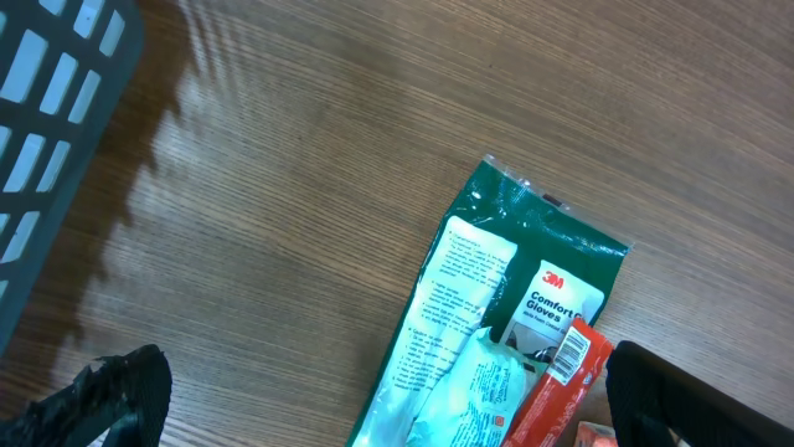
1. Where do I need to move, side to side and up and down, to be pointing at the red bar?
right 9.6 centimetres, then down 11.9 centimetres
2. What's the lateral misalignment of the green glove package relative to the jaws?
right 6.7 centimetres
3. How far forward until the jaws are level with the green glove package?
14.4 centimetres
